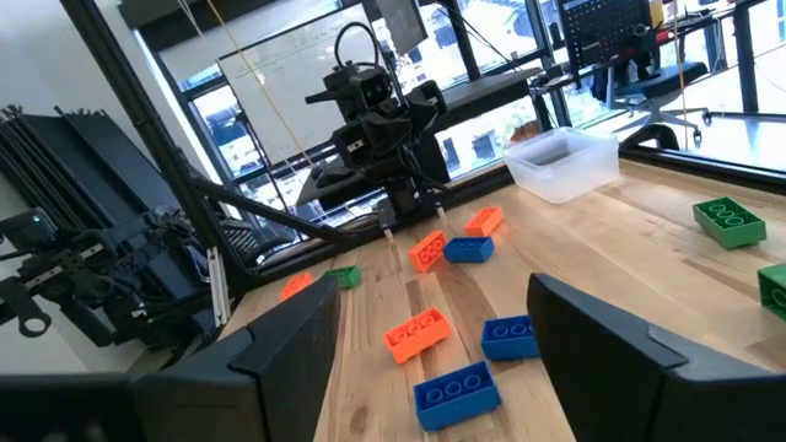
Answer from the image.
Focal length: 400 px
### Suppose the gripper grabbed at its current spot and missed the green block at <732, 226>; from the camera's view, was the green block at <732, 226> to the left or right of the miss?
right

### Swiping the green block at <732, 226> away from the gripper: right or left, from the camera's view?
right

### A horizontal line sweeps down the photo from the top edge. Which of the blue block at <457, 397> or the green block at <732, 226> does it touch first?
the green block

